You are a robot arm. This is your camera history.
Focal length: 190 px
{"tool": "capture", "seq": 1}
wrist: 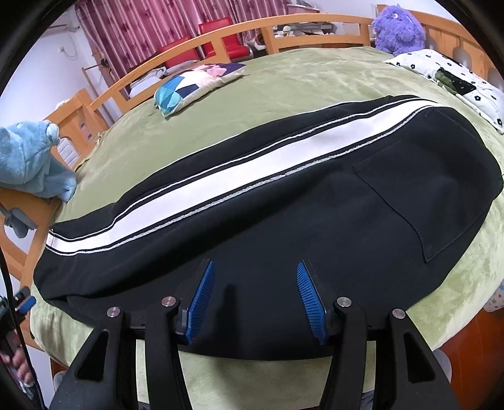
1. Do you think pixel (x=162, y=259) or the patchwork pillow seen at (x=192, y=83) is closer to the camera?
pixel (x=162, y=259)
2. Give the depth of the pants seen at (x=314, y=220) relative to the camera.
approx. 0.176 m
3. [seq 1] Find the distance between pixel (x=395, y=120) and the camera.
approx. 0.200 m
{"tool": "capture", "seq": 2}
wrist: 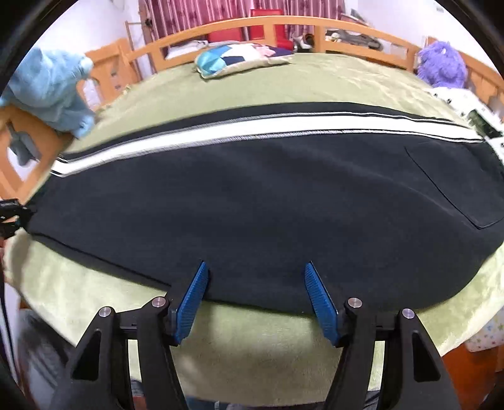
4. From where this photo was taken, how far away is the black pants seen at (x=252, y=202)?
approx. 0.155 m
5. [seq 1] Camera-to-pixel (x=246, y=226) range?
approx. 0.190 m
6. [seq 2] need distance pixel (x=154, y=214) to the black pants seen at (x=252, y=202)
approx. 0.091 m
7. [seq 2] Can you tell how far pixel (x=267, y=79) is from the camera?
approx. 0.434 m
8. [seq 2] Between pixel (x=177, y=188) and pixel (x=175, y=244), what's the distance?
approx. 0.061 m
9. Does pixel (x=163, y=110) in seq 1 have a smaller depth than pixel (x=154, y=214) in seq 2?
no
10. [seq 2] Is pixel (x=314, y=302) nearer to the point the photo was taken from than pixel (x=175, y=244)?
yes
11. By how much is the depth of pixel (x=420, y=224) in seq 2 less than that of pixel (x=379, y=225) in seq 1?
0.031 m
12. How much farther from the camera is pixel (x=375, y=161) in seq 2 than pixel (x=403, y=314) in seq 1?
0.112 m
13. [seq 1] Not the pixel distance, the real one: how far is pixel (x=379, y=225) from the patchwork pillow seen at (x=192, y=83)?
approx. 0.676 m
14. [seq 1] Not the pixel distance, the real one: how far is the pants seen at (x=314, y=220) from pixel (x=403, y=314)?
approx. 0.124 m
